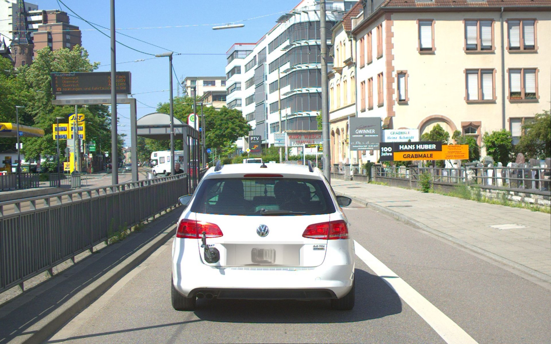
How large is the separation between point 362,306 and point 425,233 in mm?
10420

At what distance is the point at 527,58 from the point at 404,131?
50.9 feet

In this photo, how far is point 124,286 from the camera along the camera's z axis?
37.4ft

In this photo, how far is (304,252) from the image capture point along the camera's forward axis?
27.0 feet

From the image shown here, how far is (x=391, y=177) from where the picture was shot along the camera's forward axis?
164ft

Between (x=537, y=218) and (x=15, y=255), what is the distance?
14.3 metres

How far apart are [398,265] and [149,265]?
351cm

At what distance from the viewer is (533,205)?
24326 millimetres

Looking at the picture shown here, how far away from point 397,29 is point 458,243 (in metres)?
50.0

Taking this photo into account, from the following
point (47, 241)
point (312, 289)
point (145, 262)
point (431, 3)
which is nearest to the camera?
point (312, 289)

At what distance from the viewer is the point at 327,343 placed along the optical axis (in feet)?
26.3

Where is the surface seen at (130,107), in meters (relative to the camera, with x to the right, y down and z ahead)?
(-2.72, -1.15, 18.63)

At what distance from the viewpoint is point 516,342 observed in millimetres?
8102

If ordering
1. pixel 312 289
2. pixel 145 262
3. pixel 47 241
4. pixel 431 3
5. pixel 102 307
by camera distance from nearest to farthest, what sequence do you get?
pixel 312 289, pixel 102 307, pixel 47 241, pixel 145 262, pixel 431 3

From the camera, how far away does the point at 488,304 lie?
10.1 m

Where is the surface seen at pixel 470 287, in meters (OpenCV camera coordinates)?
(2.30, 1.38, 11.47)

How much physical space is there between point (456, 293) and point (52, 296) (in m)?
4.40

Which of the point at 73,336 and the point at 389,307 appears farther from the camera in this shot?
the point at 389,307

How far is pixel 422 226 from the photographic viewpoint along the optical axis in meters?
22.0

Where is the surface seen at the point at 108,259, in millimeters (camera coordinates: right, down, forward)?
(-2326, 1271, 13816)

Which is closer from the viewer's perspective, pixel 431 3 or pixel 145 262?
pixel 145 262

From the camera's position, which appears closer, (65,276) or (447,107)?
(65,276)

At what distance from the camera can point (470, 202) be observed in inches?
1134
